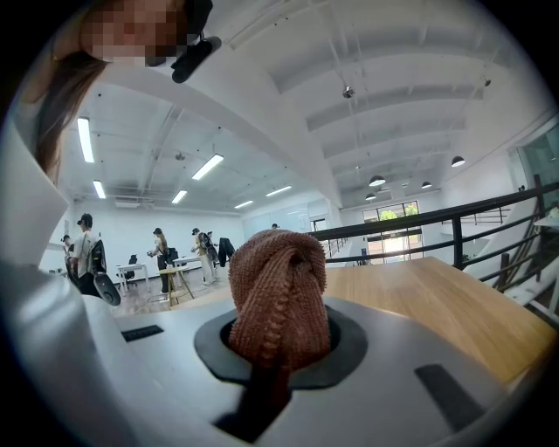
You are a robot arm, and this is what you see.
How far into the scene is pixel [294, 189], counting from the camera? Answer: 625.8 centimetres.
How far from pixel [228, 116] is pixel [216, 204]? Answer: 636.7 centimetres.
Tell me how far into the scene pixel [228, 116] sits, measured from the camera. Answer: 98.3 centimetres.
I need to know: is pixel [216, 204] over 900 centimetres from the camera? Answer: No.
